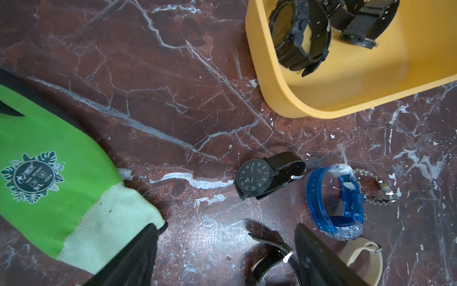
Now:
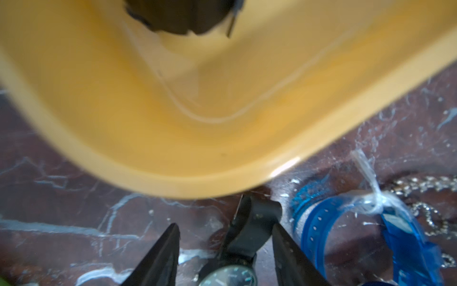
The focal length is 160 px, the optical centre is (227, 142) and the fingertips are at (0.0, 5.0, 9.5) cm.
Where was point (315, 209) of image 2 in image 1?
[315, 170]
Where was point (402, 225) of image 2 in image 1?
[350, 186]
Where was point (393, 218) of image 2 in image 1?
[347, 184]
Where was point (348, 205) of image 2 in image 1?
[333, 166]
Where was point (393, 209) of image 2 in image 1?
[349, 175]
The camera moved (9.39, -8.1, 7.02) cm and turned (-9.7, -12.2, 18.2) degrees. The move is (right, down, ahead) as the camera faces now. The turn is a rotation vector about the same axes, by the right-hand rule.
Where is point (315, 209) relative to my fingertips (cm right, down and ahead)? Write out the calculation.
Same point in image 1: (315, 170)
Lens distortion: small
Corrected for the turn = (315, 170) rotated by (9.7, 12.2, -18.2) degrees = (366, 106)
Shift in y = 106 − 209 = -103 px
Pixels from centre = 106 − 142 = -36 px
Depth = (focal length × move down − pixels from centre × move ahead) ÷ shift = (160 × (-8.1) − (-36) × 7.02) ÷ (-103) = (-1296 − (-252.72)) ÷ (-103) = -1043.28 ÷ (-103) = 10.1 cm
Right of the camera ≈ 5.5 cm
Down from the camera ≈ 4.0 cm
Offset = (right, down, depth) − fingertips = (5.5, 4.0, 10.1) − (0.0, 5.0, 9.5) = (5.5, -1.0, 0.6) cm
Between the fingers? no
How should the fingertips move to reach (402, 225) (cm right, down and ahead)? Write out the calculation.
Same point in image 1: (350, 186)
Lens distortion: small
Corrected for the turn = (350, 186) rotated by (9.7, 12.2, -18.2) degrees = (419, 110)
Shift in y = 110 − 225 = -115 px
Pixels from centre = 110 − 142 = -32 px
Depth = (focal length × move down − pixels from centre × move ahead) ÷ shift = (160 × (-8.1) − (-32) × 7.02) ÷ (-115) = (-1296 − (-224.64)) ÷ (-115) = -1071.36 ÷ (-115) = 9.3 cm
Right of the camera ≈ 10.2 cm
Down from the camera ≈ 4.6 cm
Offset = (right, down, depth) − fingertips = (10.2, 4.6, 9.3) − (0.0, 5.0, 9.5) = (10.2, -0.4, -0.2) cm
Between the fingers? no
